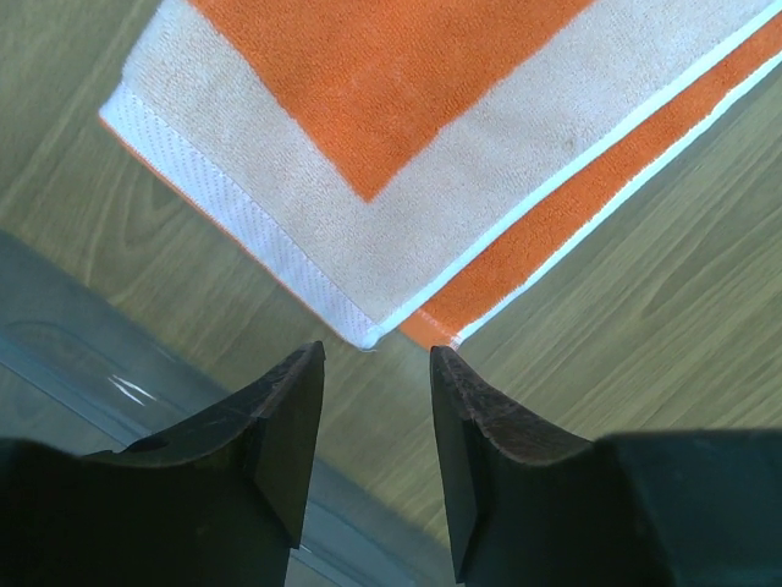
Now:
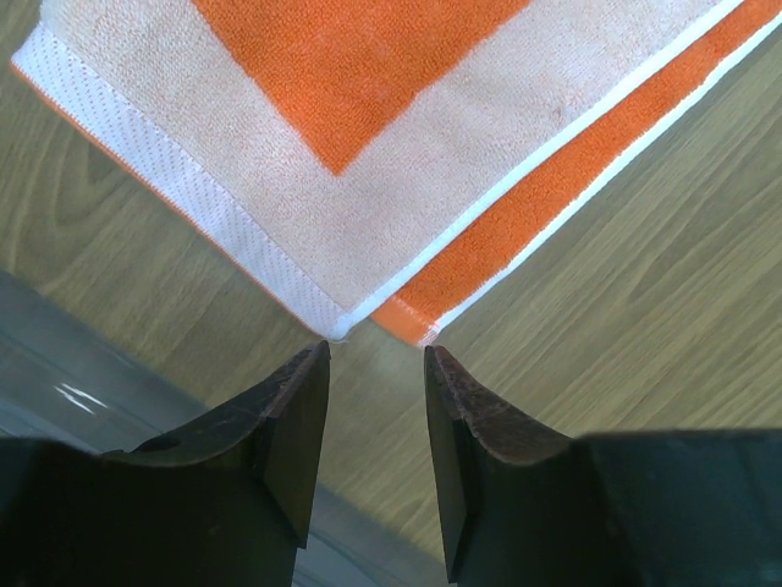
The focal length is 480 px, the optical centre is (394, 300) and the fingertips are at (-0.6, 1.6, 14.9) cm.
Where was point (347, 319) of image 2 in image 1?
[376, 330]
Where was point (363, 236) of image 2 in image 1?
[391, 256]
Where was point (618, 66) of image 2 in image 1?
[627, 100]
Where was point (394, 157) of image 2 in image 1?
[419, 185]
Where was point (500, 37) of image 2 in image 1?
[515, 77]
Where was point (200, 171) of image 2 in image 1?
[249, 201]
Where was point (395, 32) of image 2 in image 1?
[420, 76]
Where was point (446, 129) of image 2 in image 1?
[467, 159]
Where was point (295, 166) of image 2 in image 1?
[330, 194]
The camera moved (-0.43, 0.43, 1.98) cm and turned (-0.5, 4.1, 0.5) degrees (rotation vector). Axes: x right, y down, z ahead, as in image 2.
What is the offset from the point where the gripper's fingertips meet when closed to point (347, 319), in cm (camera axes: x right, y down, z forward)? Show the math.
Match in image 1: (376, 330)
Lens distortion: small
Without the rotation = (376, 330) rotated by (0.5, -4.1, -0.5) degrees = (342, 326)
Shift in y = 326 - 319 = 7 px, too small to triangulate
Depth ≈ 20.2 cm
Right of the camera = (x - centre x) × depth / focal length = (347 - 394) × 20.2 / 480 = -2.0 cm
Down from the camera = (y - centre y) × depth / focal length = (319 - 300) × 20.2 / 480 = 0.8 cm
From the fingertips = (right, down, depth) - fingertips = (-2.0, 0.8, 20.2) - (-0.6, 1.6, 14.9) = (-1.4, -0.8, 5.3) cm
Between the fingers? no
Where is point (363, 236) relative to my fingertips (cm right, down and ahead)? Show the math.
Match in image 1: (391, 256)
Lens distortion: small
Without the rotation = (391, 256) rotated by (0.5, -4.1, -0.5) degrees = (356, 252)
Shift in y = 252 - 236 = 16 px
Pixels from centre = 252 - 300 = -48 px
Depth = (focal length × move down - pixels from centre × move ahead) / shift = (480 × 0.43 - (-48) × 1.98) / 16 = (206.4 - (-95.04)) / 16 = 301.44 / 16 = 18.8 cm
Right of the camera = (x - centre x) × depth / focal length = (363 - 394) × 18.8 / 480 = -1.2 cm
Down from the camera = (y - centre y) × depth / focal length = (236 - 300) × 18.8 / 480 = -2.5 cm
From the fingertips = (right, down, depth) - fingertips = (-1.2, -2.5, 18.8) - (-0.6, 1.6, 14.9) = (-0.6, -4.1, 3.9) cm
Between the fingers? no
